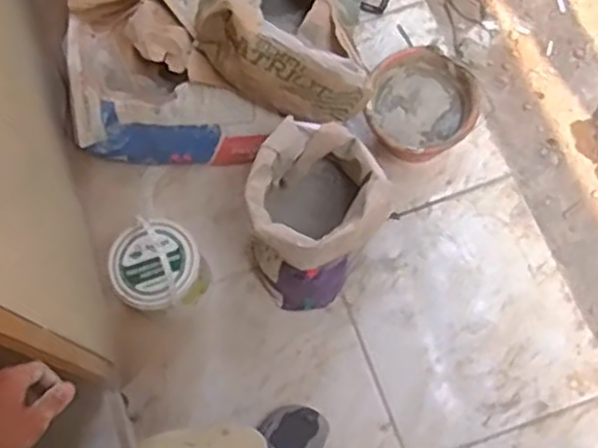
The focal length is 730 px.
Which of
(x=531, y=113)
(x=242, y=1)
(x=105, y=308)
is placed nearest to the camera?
(x=242, y=1)

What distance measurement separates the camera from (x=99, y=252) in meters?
1.69

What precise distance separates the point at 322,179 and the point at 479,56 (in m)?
0.62

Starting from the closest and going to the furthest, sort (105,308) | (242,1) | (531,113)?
1. (242,1)
2. (105,308)
3. (531,113)

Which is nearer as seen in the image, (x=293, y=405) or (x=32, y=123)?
(x=293, y=405)

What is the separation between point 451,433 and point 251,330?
1.562 ft

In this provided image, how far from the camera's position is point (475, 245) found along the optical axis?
1.65 m

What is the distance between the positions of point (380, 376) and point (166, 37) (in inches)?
36.09

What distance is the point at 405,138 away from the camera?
1.65m

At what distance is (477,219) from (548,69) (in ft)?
1.68

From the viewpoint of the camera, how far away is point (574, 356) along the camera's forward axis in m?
1.55

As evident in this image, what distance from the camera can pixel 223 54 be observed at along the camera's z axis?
1.52 meters

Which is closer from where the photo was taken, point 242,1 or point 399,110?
point 242,1

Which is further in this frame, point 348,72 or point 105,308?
point 105,308

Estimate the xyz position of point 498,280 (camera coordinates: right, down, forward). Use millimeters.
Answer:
(440, 124, 1611)

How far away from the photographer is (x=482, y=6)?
6.483ft

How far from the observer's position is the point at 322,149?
1.47 m

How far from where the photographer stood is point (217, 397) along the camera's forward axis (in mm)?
1568

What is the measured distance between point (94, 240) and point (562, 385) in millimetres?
1095

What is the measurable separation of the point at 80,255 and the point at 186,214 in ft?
0.85

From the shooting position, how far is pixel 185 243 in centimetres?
148.2

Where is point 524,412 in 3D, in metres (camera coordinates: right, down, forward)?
(0.467, 0.391, 1.516)

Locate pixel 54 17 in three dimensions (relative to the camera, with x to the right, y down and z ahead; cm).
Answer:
(-69.2, -58.5, 206.0)
